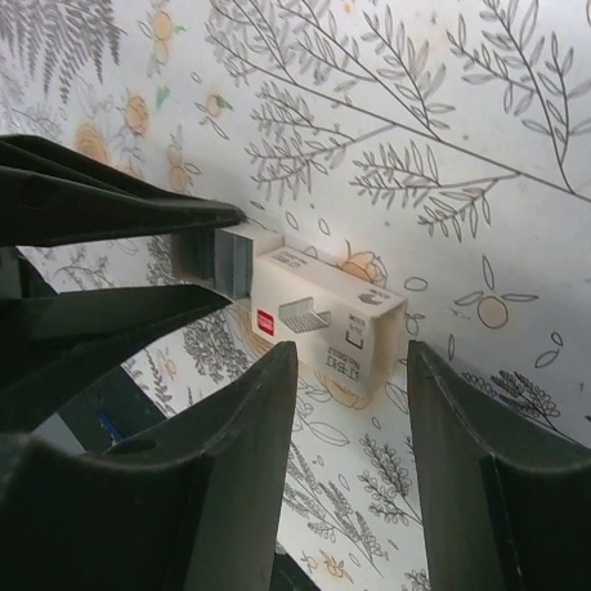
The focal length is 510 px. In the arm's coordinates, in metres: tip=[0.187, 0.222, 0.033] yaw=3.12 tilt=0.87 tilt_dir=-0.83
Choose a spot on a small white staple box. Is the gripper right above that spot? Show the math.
Small white staple box: at (343, 321)
Going straight down, the gripper lands at: (361, 347)
Offset right in the image ≈ -0.007 m
Offset up in the image ≈ 0.007 m
Image right, in the arm's axes = (cos(yaw), sin(yaw)) = (cos(3.12), sin(3.12)) = (-1.000, 0.022)
Image up, in the arm's axes = (-sin(yaw), cos(yaw)) = (-0.022, -1.000)
Move = offset right × image right + offset up × image up = -0.007 × (-1.000, 0.022) + 0.007 × (-0.022, -1.000) = (0.007, -0.007) m
Target = tip + move = (0.187, 0.222) + (0.007, -0.007) = (0.194, 0.215) m
Distance to move = √(0.007² + (-0.007)²) = 0.010 m
Lined up (within 0.02 m)? 0.010 < 0.02, so yes
